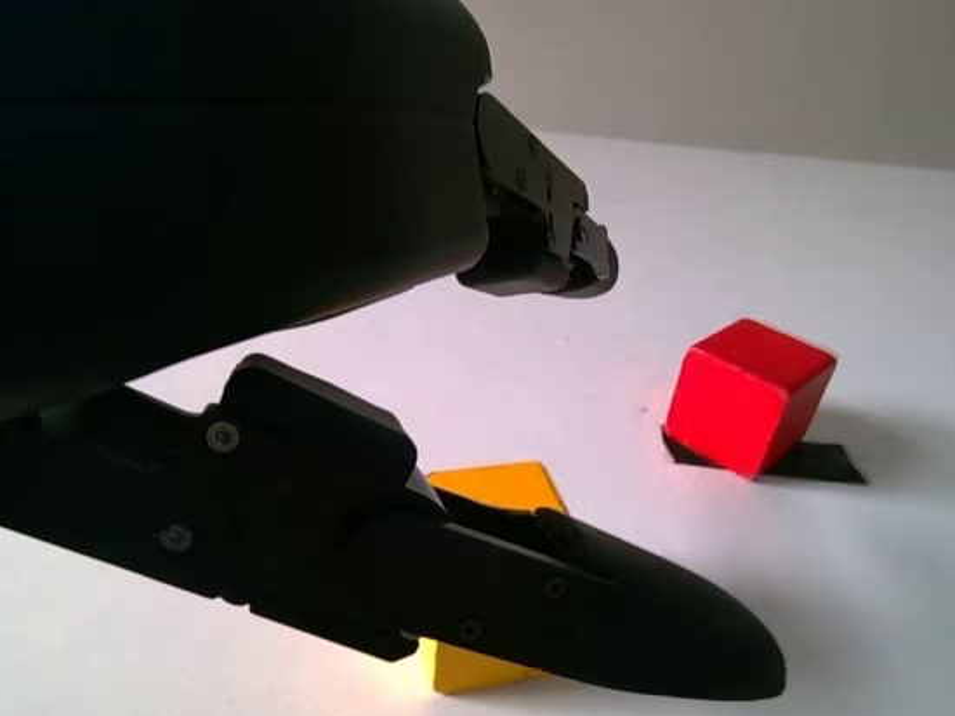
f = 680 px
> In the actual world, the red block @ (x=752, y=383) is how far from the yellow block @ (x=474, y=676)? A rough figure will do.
6 inches
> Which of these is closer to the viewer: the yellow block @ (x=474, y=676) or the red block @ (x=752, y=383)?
The yellow block
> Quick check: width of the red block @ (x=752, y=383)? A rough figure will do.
2 inches
